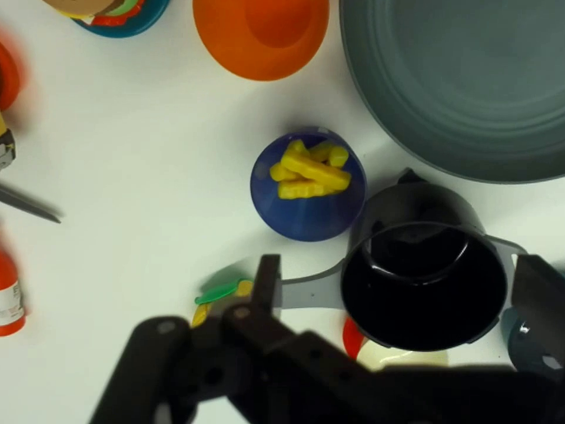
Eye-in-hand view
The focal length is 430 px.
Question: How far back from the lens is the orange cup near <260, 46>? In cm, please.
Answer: 31.3

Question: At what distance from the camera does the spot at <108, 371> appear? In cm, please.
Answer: 48.9

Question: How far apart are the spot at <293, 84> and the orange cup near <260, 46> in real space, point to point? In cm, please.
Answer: 3.9

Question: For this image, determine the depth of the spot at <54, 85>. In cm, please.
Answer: 35.8

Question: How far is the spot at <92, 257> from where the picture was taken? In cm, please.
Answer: 42.6

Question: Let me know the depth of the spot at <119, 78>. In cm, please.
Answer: 35.0

